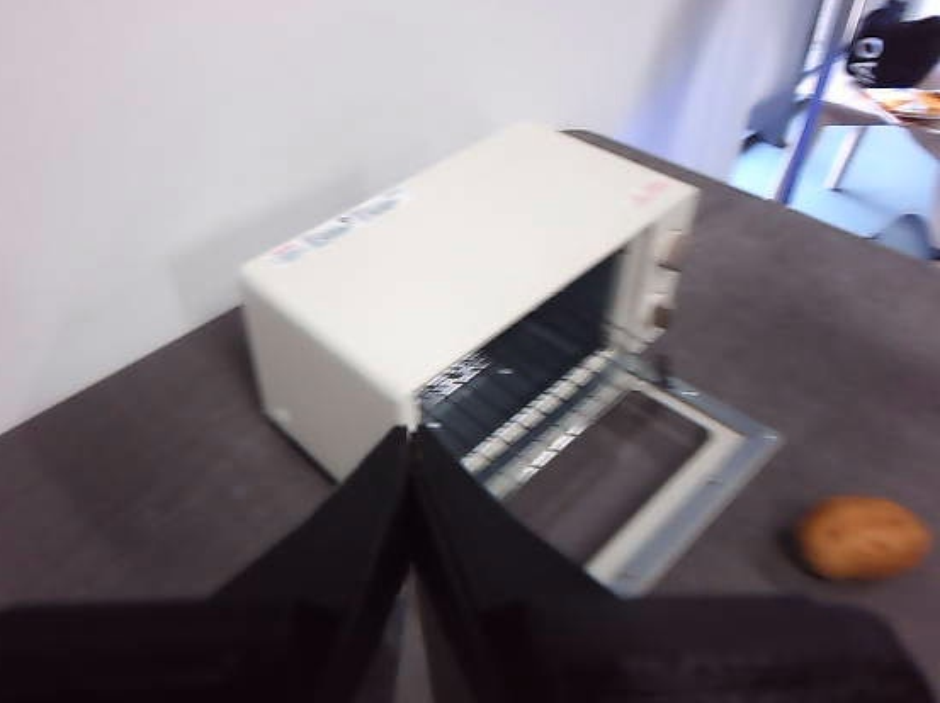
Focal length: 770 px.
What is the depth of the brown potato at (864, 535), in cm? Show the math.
Actual size ≈ 6.1 cm
Endpoints: (864, 496), (864, 578)
Apparent size = 578 - 496 = 82 px
Depth = focal length · actual size / apparent size = 770 · 6.1 / 82 = 57.3 cm
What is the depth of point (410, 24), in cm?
89.0
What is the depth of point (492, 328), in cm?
55.5
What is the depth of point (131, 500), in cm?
70.4
